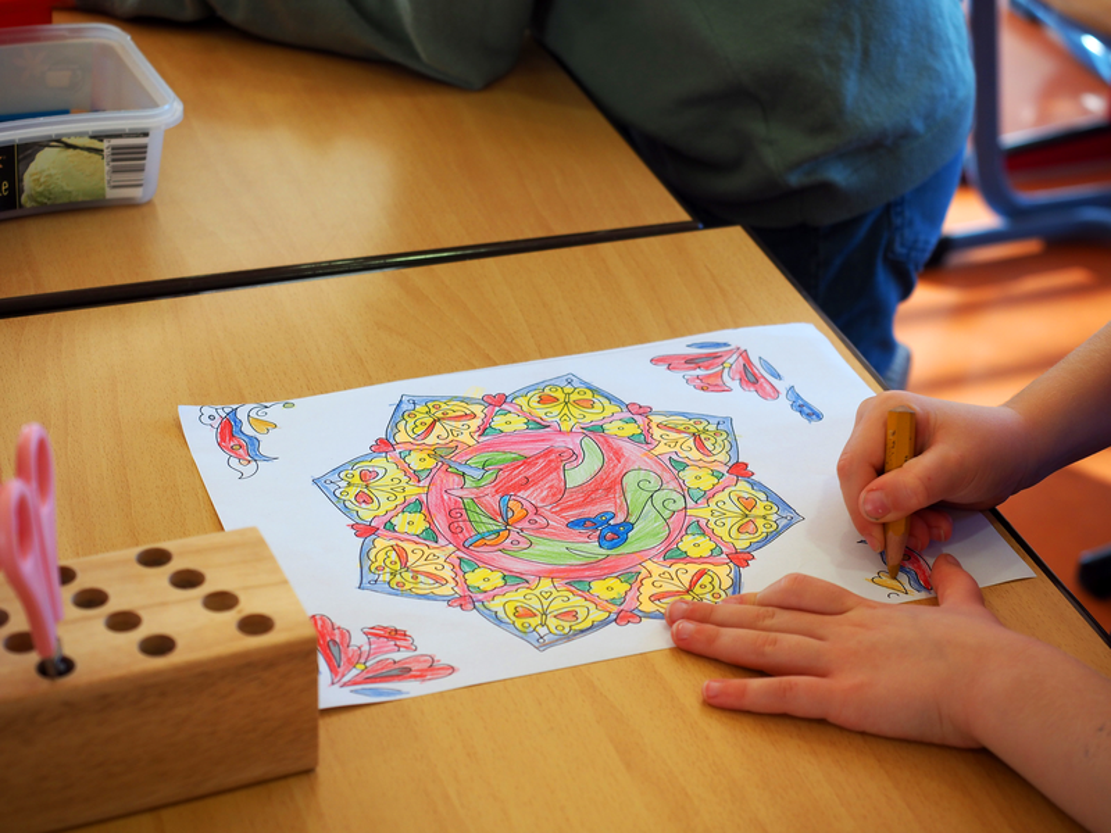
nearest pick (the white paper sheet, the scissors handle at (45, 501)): scissors handle
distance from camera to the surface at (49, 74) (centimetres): 80.6
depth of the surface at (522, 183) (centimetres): 81.5
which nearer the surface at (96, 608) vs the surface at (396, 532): surface at (96, 608)
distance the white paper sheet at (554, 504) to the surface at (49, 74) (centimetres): 37.0
